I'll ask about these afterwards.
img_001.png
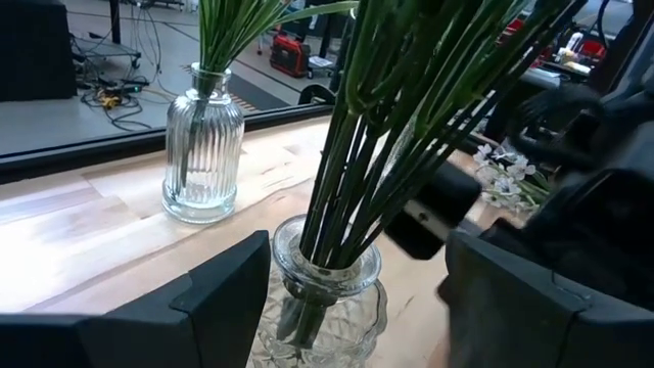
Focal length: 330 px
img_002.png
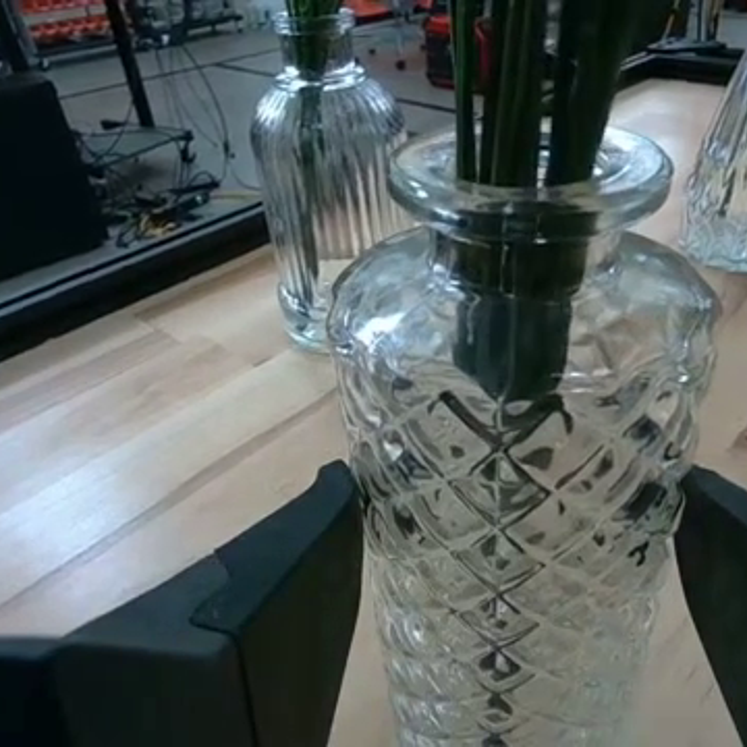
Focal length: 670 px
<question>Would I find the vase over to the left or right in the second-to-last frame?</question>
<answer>left</answer>
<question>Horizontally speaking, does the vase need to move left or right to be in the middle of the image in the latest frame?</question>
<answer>left</answer>
